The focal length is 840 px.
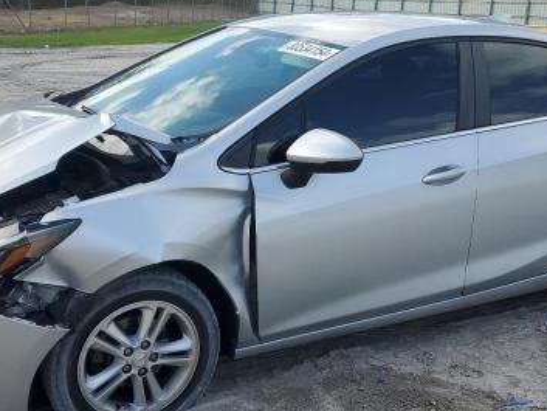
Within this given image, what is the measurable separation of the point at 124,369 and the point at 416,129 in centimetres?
180

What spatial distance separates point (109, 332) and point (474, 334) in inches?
87.6

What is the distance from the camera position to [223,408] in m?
3.76

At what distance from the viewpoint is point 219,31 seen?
4953 mm

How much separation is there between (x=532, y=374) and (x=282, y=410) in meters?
1.35

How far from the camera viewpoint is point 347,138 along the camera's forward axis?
372cm

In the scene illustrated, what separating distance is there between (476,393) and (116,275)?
185 centimetres

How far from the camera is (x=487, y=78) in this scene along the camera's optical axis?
4.40 meters

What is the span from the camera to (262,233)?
3612 mm

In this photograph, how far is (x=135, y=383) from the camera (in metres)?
3.50

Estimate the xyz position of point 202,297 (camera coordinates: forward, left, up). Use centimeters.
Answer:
(353, 30, -38)

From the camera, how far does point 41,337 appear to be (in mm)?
3163

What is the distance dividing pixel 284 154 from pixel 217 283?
64 cm

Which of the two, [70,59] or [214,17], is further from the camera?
[214,17]

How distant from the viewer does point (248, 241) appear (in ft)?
11.8

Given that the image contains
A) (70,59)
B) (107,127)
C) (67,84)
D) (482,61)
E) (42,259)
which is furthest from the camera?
(70,59)

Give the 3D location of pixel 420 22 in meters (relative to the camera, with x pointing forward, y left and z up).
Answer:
(4.46, -0.78, 0.96)

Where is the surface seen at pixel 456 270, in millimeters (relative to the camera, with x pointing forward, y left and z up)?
(4277, -928, -330)

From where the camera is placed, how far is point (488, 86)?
440 cm

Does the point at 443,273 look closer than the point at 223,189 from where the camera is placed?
No

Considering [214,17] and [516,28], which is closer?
[516,28]

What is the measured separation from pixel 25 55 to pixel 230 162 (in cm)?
2046

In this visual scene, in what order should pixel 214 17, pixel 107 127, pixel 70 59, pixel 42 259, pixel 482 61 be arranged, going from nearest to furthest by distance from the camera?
pixel 42 259 < pixel 107 127 < pixel 482 61 < pixel 70 59 < pixel 214 17
